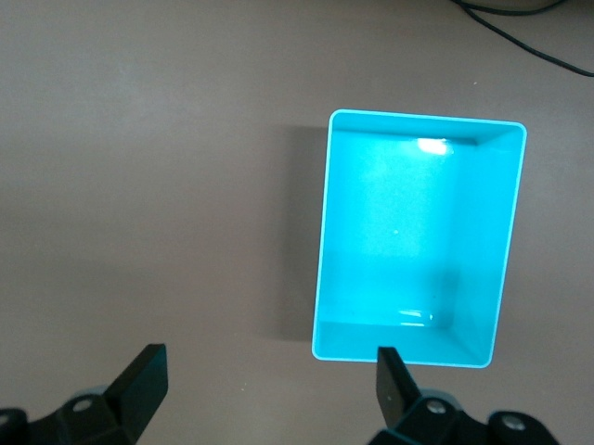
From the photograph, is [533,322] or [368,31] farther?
[533,322]

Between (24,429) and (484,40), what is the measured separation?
60.2 centimetres

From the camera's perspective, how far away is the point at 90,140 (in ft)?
1.682

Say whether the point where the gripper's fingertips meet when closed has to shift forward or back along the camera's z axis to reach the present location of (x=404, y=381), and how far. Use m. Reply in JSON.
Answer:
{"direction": "back", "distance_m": 0.046}

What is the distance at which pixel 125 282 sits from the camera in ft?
1.797

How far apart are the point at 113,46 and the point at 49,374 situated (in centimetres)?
51.4

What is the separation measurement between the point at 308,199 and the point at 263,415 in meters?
0.363

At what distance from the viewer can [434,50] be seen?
1.623ft

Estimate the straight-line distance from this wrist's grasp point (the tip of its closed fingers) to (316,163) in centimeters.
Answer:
38.7

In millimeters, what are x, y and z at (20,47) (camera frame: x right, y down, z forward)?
(-384, -244, 492)

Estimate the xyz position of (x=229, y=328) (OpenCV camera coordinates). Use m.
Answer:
(-0.108, 0.164, 0.561)

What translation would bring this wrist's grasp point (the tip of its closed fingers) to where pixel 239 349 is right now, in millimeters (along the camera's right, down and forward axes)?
(-83, 140, 403)

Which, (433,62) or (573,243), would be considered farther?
(573,243)

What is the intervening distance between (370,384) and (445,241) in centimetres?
25.7

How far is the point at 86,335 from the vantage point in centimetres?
56.2

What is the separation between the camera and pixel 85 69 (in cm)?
49.7

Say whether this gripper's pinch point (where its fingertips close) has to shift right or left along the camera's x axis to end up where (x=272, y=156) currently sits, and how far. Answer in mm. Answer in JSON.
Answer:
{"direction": "left", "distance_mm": 28}

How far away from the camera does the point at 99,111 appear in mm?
506

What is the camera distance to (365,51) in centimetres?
49.5

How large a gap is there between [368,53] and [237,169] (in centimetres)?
24.4

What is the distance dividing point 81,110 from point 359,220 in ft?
1.409

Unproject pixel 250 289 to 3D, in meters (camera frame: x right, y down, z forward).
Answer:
(-0.075, 0.101, 0.550)

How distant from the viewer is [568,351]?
568 mm

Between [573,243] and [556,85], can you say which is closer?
[556,85]

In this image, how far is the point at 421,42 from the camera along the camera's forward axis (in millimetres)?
493
